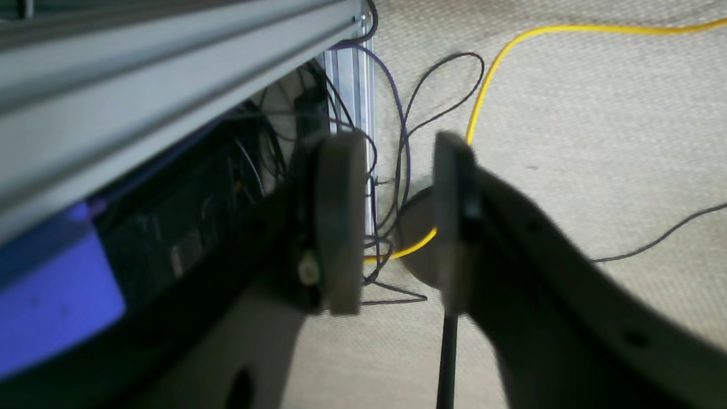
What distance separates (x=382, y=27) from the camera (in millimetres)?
615

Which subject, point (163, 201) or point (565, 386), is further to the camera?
point (163, 201)

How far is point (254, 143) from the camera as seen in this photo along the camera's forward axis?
72.3cm

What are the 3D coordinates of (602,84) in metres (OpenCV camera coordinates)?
(0.339, -0.170, 0.578)

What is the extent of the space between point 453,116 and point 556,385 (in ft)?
2.037

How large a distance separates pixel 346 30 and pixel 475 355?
2.245 ft

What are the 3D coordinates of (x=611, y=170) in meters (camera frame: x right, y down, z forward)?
(0.385, -0.053, 0.635)

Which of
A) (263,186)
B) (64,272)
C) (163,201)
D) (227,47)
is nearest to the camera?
(64,272)

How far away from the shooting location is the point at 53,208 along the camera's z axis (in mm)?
170

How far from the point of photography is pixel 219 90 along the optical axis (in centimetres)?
26.8

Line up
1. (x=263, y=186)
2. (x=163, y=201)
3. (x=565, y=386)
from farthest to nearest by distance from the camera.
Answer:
(x=263, y=186) > (x=163, y=201) > (x=565, y=386)

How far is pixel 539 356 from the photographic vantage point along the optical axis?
0.070 metres

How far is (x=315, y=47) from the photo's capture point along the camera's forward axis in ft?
1.359

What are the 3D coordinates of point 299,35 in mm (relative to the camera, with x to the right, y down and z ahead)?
(-55, -147, 373)

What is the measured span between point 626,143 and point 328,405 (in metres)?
0.870

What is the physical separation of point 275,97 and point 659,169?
605mm

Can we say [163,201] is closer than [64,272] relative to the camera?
No

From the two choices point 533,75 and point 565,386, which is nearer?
point 565,386

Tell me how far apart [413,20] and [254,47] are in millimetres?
368

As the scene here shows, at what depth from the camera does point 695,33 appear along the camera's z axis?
51.7 cm

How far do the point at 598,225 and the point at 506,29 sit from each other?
0.356m

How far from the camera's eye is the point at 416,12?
594mm

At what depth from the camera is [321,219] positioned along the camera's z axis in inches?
3.51
